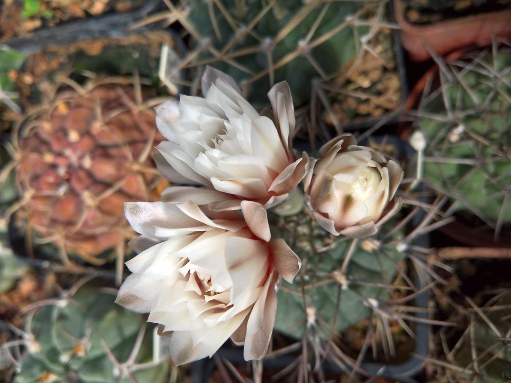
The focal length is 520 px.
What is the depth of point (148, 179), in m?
0.226
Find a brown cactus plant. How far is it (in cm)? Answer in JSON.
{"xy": [86, 166], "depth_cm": 21.5}
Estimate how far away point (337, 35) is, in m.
0.206
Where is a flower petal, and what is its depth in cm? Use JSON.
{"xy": [260, 323], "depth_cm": 13.5}
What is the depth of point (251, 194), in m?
0.146
